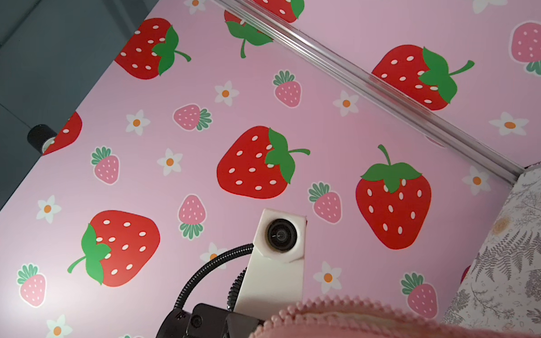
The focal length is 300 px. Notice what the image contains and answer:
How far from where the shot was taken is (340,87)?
789mm

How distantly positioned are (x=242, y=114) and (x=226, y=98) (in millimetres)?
58

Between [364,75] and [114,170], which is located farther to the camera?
[364,75]

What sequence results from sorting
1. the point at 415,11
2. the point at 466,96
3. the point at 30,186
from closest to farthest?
the point at 415,11 → the point at 466,96 → the point at 30,186

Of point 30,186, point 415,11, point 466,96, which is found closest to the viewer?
point 415,11

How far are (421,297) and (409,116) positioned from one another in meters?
0.38

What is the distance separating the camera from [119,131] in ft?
2.45

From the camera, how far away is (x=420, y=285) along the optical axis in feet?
2.16

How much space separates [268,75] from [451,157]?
0.47 meters

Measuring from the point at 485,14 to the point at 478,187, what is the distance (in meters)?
0.36

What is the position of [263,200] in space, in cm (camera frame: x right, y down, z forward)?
(-2.0, 7.1, 70.6)

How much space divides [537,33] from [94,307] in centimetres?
93.0

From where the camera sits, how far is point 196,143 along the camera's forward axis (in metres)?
0.74

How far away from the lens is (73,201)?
695mm

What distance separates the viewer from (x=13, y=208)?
68.8 centimetres

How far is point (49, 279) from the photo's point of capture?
64.3 centimetres

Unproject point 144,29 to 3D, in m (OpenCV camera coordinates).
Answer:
(-0.345, -0.351, 0.834)

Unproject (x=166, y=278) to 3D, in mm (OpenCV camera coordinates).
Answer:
(-238, 233, 650)

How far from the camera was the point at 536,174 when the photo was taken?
0.62 meters

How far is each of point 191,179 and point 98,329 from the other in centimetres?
37.7

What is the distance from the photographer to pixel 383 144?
0.75 m

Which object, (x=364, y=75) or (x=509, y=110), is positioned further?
(x=364, y=75)
